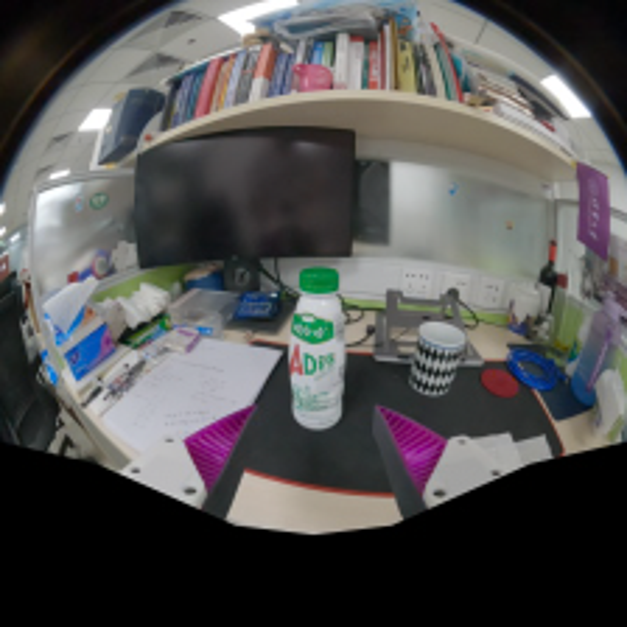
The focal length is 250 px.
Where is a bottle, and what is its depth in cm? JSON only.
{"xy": [317, 351], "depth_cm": 24.1}
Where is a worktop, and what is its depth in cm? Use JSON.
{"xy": [284, 496], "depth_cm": 19.6}
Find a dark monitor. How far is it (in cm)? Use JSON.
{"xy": [247, 202], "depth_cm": 50.2}
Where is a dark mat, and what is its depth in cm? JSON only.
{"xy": [351, 454], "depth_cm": 24.9}
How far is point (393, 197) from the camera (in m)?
0.562
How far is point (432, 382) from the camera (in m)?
0.332
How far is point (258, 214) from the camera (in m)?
0.516
